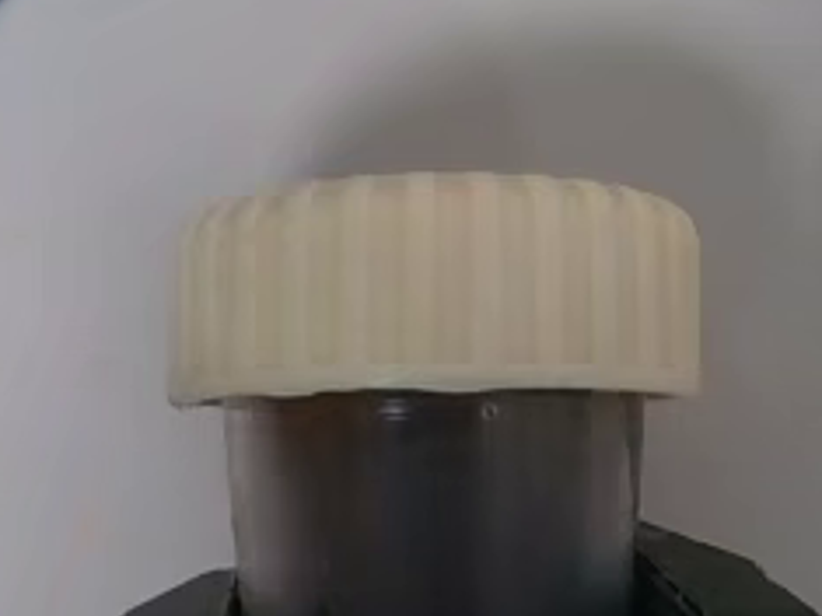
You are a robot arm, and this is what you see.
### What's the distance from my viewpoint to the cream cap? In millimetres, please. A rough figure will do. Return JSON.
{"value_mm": 76}

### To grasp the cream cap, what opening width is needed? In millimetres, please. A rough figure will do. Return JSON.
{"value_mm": 12}

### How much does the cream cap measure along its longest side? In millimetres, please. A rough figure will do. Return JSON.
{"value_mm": 32}

